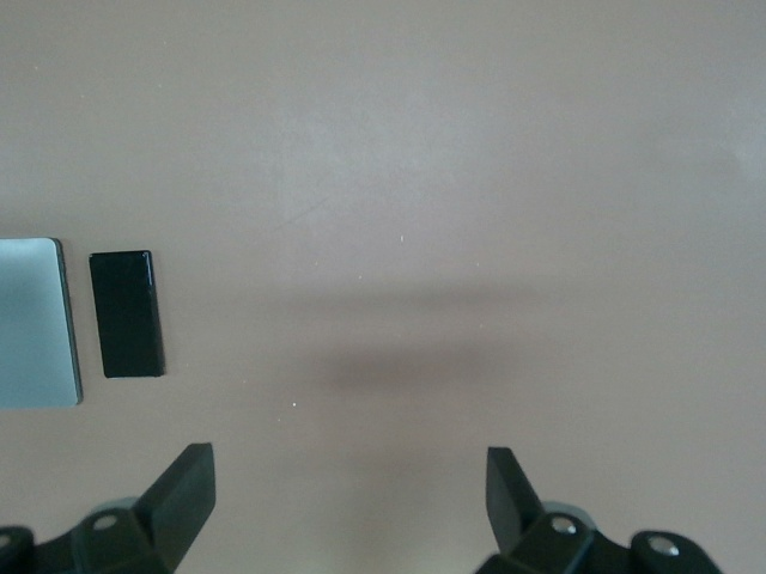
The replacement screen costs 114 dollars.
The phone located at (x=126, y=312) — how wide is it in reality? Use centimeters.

7.5 centimetres

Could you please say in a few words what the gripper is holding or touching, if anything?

Nothing at all

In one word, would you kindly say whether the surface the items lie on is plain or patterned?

Plain

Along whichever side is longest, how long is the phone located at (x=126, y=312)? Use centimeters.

15.5 centimetres

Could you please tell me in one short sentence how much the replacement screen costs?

The replacement screen costs 114 dollars.

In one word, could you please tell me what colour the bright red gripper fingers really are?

Black

